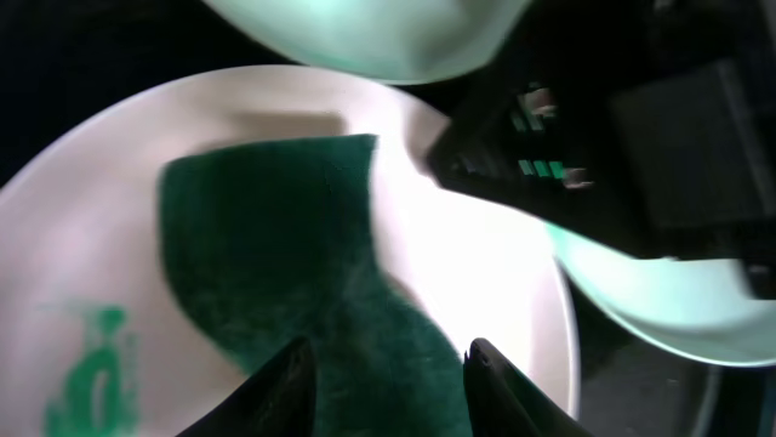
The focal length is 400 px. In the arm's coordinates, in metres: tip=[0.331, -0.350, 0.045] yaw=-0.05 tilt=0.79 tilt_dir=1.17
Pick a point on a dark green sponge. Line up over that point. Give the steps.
Dark green sponge: at (268, 243)
Going straight down, the gripper lands at: (354, 352)
Offset right in the image ≈ -0.030 m
Offset up in the image ≈ 0.033 m
Image right, in the arm's axes = (cos(yaw), sin(yaw)) = (cos(-0.05), sin(-0.05)) = (0.999, -0.050)
Image up, in the arm's axes = (-sin(yaw), cos(yaw)) = (0.050, 0.999)
Move = offset right × image right + offset up × image up = -0.030 × (0.999, -0.050) + 0.033 × (0.050, 0.999) = (-0.028, 0.034) m
Goal = tip + move = (0.331, -0.350) + (-0.028, 0.034) = (0.303, -0.316) m
Distance to move = √((-0.028)² + 0.034²) = 0.044 m
Lined up to begin with (within 0.02 m)? 0.044 ≥ 0.02, so no
